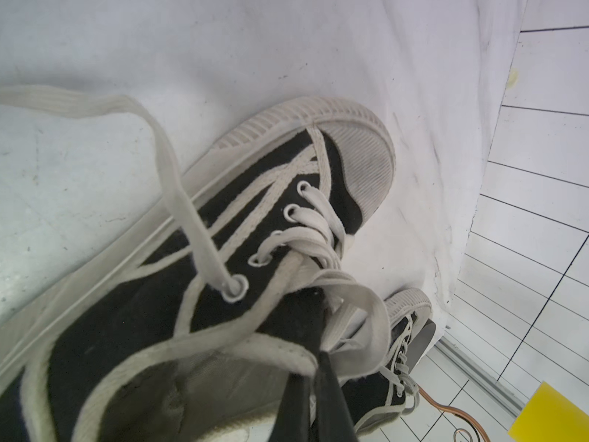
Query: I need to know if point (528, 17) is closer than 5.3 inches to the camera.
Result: no
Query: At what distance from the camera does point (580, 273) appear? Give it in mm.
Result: Roughly 329 millimeters from the viewpoint.
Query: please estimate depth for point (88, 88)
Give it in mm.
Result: It's roughly 101 millimeters from the lens.
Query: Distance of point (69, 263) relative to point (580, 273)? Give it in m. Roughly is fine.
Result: Around 0.55 meters, point to point.
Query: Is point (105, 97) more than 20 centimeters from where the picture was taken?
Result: no
